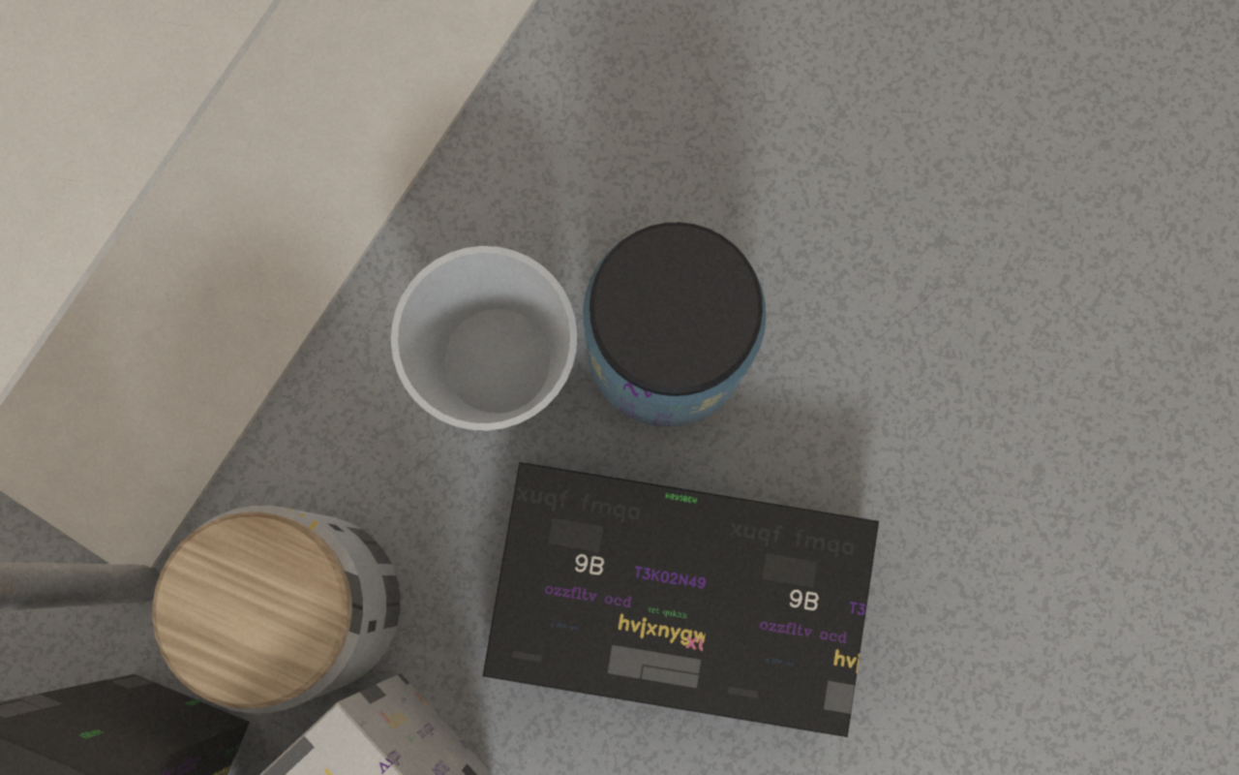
- Could you tell me how far apart the box at (681, 599) and the cup at (484, 338) really are? A rough figure will do.
- 0.16 metres
- Could you tell me how far apart the spot at (20, 673) and the jar at (672, 323) really are? A rough figure will do.
- 0.36 metres
- Could you tell me how far apart the spot at (318, 159) and the spot at (683, 622) really are? A rough figure will do.
- 0.29 metres
- Could you tell me how far apart the spot at (340, 133) and the spot at (600, 606) really are? A rough figure will do.
- 0.27 metres
